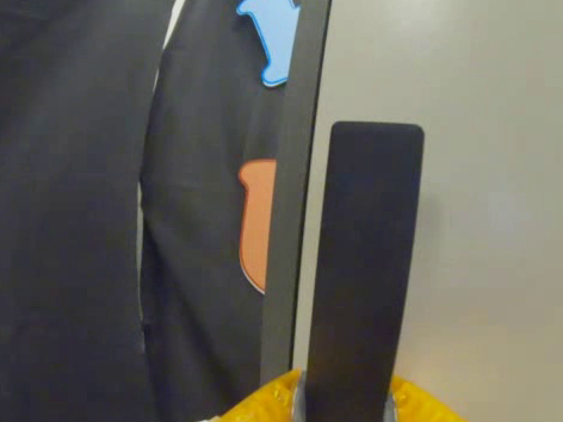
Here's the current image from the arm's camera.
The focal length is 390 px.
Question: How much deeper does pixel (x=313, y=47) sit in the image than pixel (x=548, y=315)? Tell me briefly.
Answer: About 5.2 cm.

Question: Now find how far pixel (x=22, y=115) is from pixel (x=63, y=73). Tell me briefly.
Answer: My estimate is 12.3 cm.

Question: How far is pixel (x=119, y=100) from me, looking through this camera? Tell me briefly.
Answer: Pixel (x=119, y=100) sits about 68.5 cm away.

